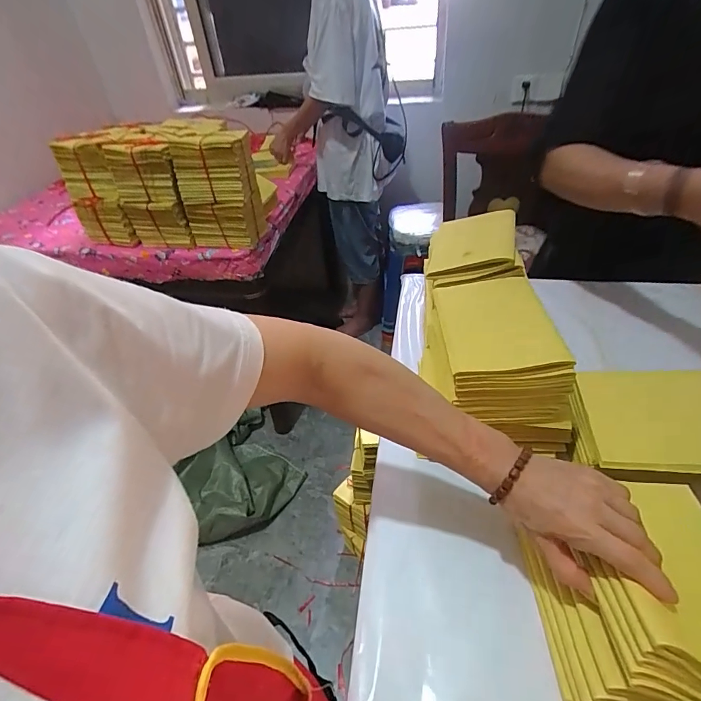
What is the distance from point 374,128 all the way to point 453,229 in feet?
3.043

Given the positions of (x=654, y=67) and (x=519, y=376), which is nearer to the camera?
(x=519, y=376)

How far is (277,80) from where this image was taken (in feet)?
5.973

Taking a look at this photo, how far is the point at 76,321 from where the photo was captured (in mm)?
189

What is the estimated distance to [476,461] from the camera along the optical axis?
0.347 m

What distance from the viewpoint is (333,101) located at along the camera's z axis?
49.97 inches

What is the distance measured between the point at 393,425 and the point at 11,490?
252mm

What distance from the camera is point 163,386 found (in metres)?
0.220

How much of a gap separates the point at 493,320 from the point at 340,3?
1.073 m

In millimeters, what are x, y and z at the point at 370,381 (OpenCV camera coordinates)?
(16, 26, 337)

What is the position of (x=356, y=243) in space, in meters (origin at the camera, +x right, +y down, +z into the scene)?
(0.024, -0.454, 1.758)

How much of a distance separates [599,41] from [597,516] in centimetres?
90.8

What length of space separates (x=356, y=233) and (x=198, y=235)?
74.6cm

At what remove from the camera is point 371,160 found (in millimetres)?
1461

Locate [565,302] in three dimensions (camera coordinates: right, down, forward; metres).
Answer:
(0.402, -0.091, 0.773)

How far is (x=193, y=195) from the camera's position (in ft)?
3.384

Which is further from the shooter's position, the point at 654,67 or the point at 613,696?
the point at 654,67

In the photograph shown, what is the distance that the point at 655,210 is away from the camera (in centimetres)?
55.0

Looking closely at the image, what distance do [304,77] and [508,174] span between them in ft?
2.955

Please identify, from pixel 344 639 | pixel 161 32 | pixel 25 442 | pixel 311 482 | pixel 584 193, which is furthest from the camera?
pixel 161 32

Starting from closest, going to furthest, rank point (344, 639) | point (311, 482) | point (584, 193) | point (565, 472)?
point (565, 472) < point (584, 193) < point (344, 639) < point (311, 482)

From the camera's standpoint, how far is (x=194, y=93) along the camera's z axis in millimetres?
1913

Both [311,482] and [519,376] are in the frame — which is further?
[311,482]
